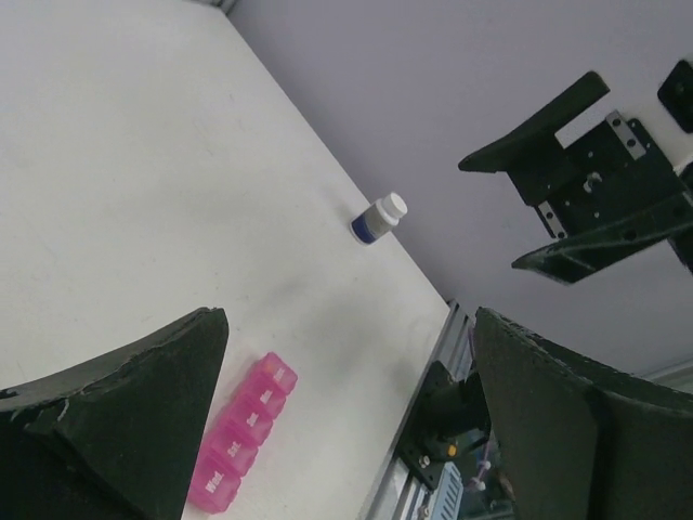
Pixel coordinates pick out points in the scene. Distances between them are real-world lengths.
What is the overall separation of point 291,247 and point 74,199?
9.93 inches

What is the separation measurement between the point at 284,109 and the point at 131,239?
1.436 feet

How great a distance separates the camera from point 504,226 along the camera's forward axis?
762 millimetres

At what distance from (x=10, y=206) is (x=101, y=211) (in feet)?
0.222

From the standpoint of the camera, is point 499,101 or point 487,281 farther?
point 487,281

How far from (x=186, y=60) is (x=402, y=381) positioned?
545 millimetres

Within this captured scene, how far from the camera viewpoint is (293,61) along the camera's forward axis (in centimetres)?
79.8

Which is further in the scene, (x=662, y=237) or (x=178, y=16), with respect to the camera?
(x=178, y=16)

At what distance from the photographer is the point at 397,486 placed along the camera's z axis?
46.9 cm

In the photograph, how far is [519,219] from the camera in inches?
29.39

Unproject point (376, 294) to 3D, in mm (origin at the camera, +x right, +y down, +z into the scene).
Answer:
(44, 45, 639)

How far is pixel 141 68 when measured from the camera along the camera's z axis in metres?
0.524

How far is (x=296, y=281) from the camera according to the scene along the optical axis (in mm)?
523

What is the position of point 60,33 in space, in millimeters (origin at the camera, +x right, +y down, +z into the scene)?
(-312, -252, 457)

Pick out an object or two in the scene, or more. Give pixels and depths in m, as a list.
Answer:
- small white-capped bottle (379,219): 0.654 m

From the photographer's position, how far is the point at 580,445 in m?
0.077

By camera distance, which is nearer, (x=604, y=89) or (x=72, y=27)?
(x=604, y=89)

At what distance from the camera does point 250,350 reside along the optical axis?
1.375 ft
